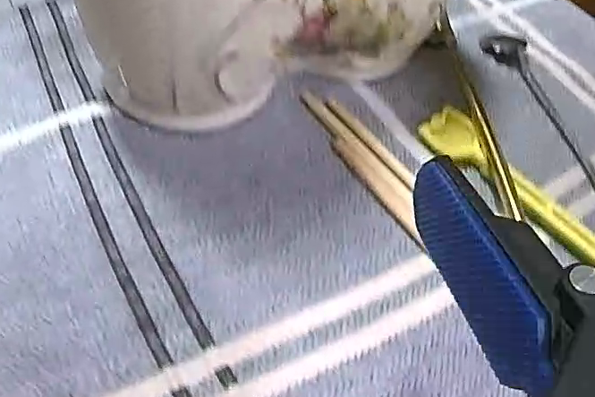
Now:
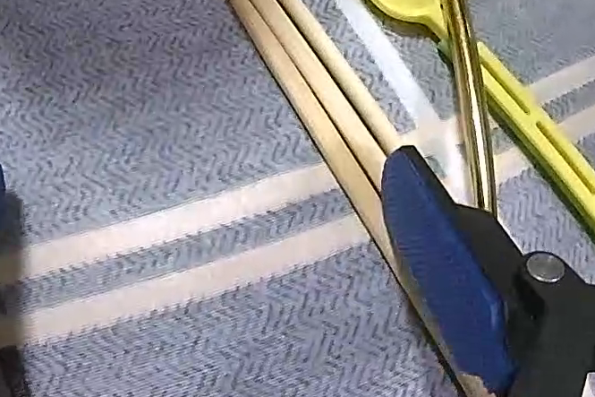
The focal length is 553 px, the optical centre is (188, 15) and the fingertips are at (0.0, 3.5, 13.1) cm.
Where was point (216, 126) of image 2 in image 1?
[354, 241]
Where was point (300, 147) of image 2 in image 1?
[408, 247]
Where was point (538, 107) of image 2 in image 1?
[551, 200]
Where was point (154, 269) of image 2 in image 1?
[334, 335]
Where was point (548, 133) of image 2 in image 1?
[561, 216]
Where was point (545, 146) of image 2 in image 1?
[560, 225]
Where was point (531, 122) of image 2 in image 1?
[549, 211]
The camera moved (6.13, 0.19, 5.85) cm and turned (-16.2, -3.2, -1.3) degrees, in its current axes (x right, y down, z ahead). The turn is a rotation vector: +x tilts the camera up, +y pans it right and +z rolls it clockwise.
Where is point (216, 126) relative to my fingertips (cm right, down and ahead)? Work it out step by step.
Match in image 1: (354, 241)
Lens distortion: too large to triangulate
Estimated depth: about 13.2 cm
Right of the camera = (x - centre x) * depth / focal length = (216 - 188) * 13.2 / 553 = 0.7 cm
Down from the camera = (y - centre y) * depth / focal length = (126 - 15) * 13.2 / 553 = 2.6 cm
Offset = (right, down, depth) - fingertips = (0.7, 2.6, 13.2) - (0.0, 3.5, 13.1) = (0.7, -0.9, 0.1) cm
If I closed now, would that point be between the fingertips? yes
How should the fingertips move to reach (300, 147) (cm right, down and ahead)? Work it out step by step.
Match in image 1: (408, 247)
Lens distortion: too large to triangulate
Estimated depth: about 12.8 cm
Right of the camera: about 2.7 cm
Down from the camera: about 3.2 cm
Offset = (right, down, depth) - fingertips = (2.7, 3.2, 12.8) - (0.0, 3.5, 13.1) = (2.7, -0.3, -0.3) cm
If I closed now, would that point be between the fingertips? maybe
